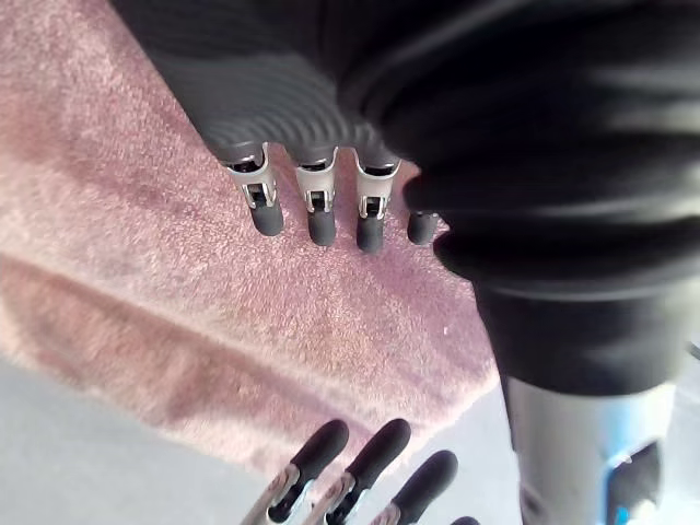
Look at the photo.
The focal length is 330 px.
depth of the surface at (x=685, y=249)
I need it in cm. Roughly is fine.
approximately 5 cm

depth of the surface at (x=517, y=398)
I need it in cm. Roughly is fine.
approximately 7 cm

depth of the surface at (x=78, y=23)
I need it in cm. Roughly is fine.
approximately 13 cm

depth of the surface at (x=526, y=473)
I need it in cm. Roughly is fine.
approximately 8 cm

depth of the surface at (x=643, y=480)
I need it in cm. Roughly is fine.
approximately 7 cm

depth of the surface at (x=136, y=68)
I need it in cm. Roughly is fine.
approximately 14 cm

